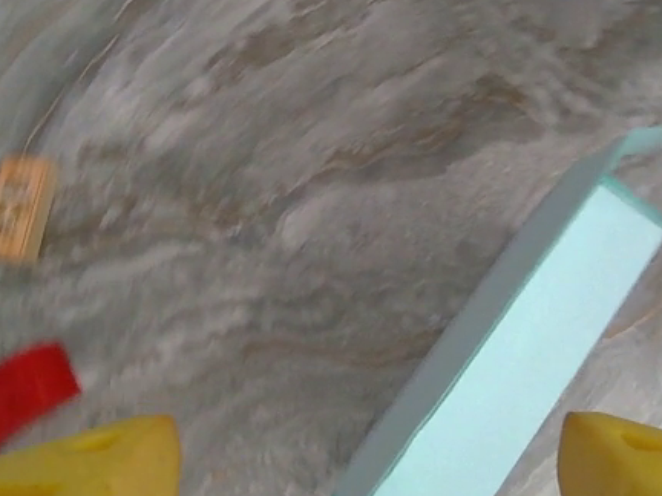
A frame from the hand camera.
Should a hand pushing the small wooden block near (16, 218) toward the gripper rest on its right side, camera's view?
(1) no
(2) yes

1

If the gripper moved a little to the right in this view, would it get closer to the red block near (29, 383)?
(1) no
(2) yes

1

